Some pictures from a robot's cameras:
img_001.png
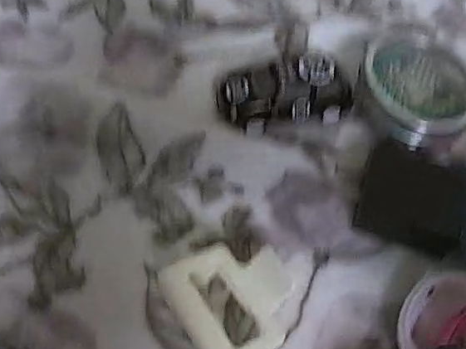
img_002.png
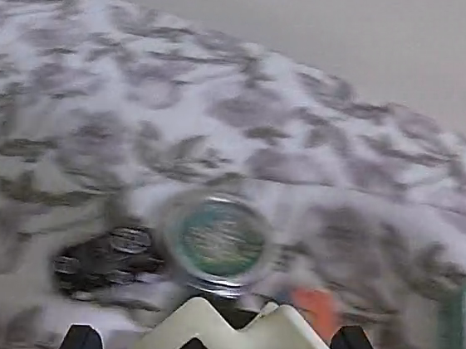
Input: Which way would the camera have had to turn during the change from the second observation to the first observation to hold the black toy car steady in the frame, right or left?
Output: Right
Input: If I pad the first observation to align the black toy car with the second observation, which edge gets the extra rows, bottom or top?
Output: Top
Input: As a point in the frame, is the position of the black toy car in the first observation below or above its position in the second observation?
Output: Above
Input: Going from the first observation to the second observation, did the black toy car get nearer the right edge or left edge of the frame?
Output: Left edge
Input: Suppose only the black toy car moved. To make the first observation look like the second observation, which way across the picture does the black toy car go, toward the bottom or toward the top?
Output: Toward the bottom
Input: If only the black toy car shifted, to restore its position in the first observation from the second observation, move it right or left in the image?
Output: Right
